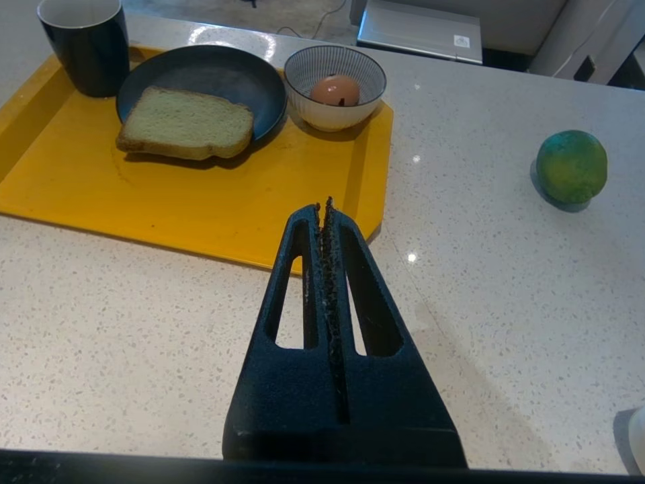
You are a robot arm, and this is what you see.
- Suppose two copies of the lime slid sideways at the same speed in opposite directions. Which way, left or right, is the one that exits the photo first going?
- right
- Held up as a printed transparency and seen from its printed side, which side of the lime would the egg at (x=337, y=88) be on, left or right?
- left
